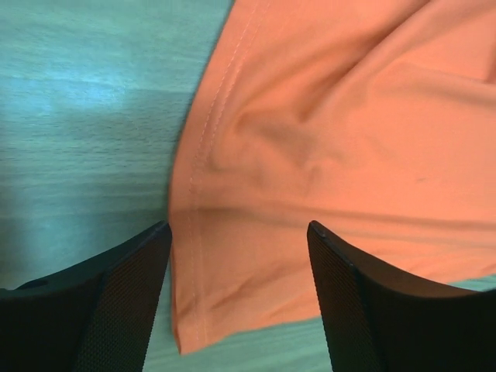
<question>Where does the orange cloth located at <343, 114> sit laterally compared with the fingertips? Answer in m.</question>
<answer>Right: 0.068 meters</answer>
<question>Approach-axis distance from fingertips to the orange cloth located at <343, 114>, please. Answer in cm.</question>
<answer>8.3 centimeters</answer>
